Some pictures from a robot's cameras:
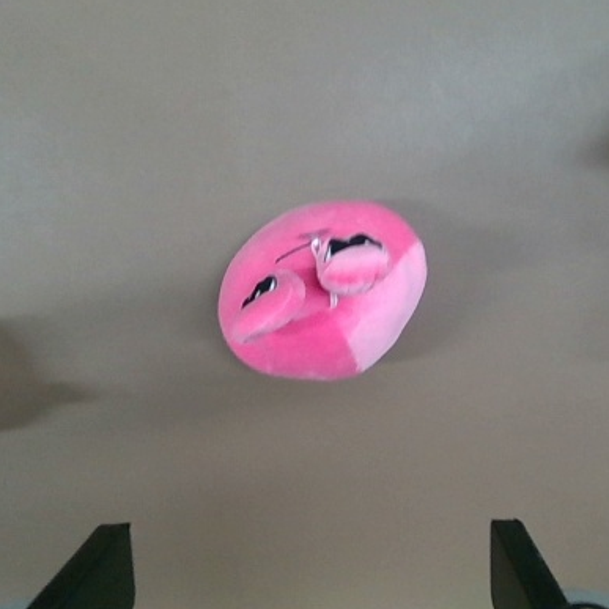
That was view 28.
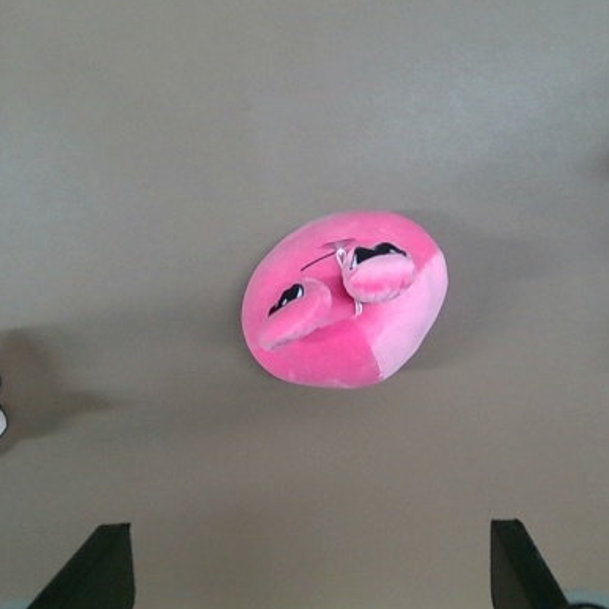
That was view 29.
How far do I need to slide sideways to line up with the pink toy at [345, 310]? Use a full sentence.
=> With respect to the gripper tips, the lateral displacement of the pink toy at [345, 310] is 0.8 cm right.
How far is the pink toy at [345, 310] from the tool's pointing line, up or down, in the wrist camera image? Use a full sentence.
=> The vertical component of the pink toy at [345, 310]'s offset from the gripper axis, in the wrist image, is 2.5 cm up.
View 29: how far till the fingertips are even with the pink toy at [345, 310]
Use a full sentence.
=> The axial distance from the jaws to the pink toy at [345, 310] is 30.0 cm.
